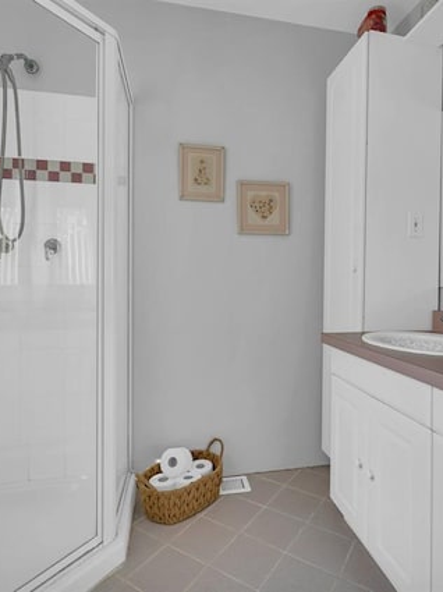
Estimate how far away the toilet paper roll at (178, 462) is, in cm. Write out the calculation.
Edge pixels: (159, 462), (192, 462)
Real size ≈ 16.2 cm
Size in pixels = 192 - 159 = 33 px
Focal length ≈ 360 px
Depth = focal length × real size / size in pixels = 360 × 16.2 / 33 = 176.7 cm
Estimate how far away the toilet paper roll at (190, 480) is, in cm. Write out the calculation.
Edge pixels: (175, 487), (202, 474)
Real size ≈ 14.1 cm
Size in pixels = √((202 - 175)² + (487 - 474)²) = 30 px
Depth = focal length × real size / size in pixels = 360 × 14.1 / 30 = 169.2 cm
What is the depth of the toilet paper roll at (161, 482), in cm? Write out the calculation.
Edge pixels: (149, 482), (177, 482)
Real size ≈ 13.2 cm
Size in pixels = 177 - 149 = 28 px
Depth = focal length × real size / size in pixels = 360 × 13.2 / 28 = 169.7 cm
